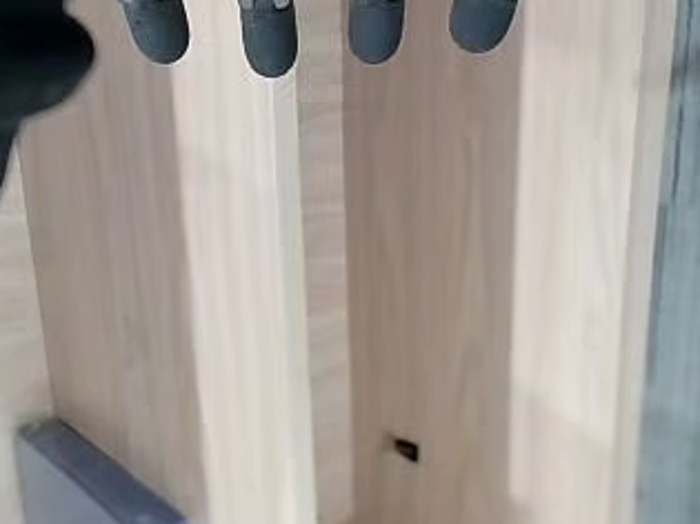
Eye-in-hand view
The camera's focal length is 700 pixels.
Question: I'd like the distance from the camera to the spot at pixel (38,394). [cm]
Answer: The camera is 61.7 centimeters from the spot at pixel (38,394).

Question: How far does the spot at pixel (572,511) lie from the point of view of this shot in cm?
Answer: That's 73.6 centimeters.

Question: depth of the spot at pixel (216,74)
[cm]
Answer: Roughly 38.2 centimeters.

